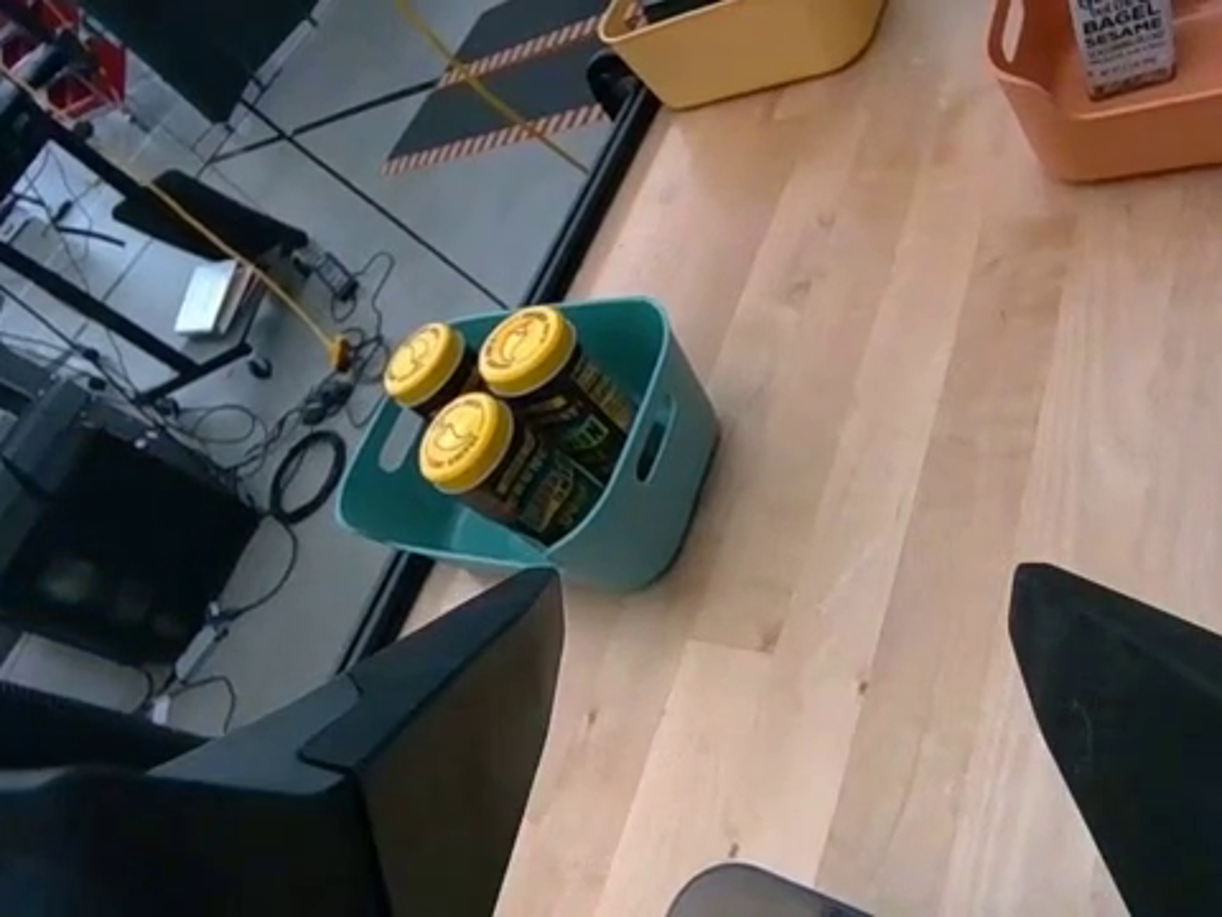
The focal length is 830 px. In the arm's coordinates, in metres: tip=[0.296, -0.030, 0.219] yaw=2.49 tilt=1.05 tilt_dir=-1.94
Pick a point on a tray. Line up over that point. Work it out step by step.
Tray: pixel (640, 497)
Where the gripper would land: (1031, 887)
Error right in the picture ~ -0.131 m
Error up in the picture ~ 0.168 m
Picture right, in the arm's axes = (cos(yaw), sin(yaw)) = (cos(2.49), sin(2.49)) = (-0.795, 0.606)
Picture up, in the arm's axes = (-sin(yaw), cos(yaw)) = (-0.606, -0.795)
Move = error right * picture right + error up * picture up = -0.131 * (-0.795, 0.606) + 0.168 * (-0.606, -0.795) = (0.002, -0.213) m
Target = tip + move = (0.296, -0.030) + (0.002, -0.213) = (0.298, -0.243) m
Length of the move = sqrt(0.002**2 + (-0.213)**2) = 0.213 m
Lined up already (within 0.02 m)? 0.213 >= 0.02, so no
